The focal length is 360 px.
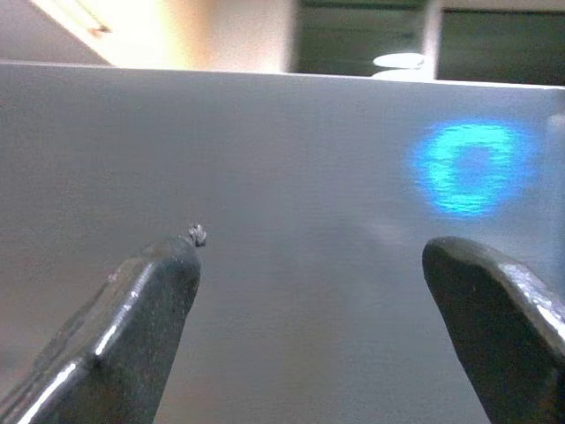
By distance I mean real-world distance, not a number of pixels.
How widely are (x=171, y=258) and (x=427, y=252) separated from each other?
6.8 centimetres

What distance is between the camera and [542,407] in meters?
0.06

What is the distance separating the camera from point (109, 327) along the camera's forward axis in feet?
0.20

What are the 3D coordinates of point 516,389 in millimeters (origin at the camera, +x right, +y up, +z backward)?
(41, -31, -64)

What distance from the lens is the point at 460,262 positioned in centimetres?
8.2

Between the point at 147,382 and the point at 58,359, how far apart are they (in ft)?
0.06

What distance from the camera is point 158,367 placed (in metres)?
0.07

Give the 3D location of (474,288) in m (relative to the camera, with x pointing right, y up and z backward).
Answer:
(0.040, -0.016, -0.076)

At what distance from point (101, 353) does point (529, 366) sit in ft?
0.23

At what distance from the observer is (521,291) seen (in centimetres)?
6.6

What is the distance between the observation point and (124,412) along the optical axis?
63 mm

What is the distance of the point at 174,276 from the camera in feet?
0.27

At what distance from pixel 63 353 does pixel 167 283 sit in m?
0.02

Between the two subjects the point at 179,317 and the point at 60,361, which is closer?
the point at 60,361

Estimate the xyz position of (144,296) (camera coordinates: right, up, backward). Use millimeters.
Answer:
(-27, -16, -68)

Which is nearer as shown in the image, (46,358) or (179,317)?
(46,358)

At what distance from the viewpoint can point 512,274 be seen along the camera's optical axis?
69 mm

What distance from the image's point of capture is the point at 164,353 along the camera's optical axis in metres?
0.08

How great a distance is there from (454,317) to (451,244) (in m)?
0.02
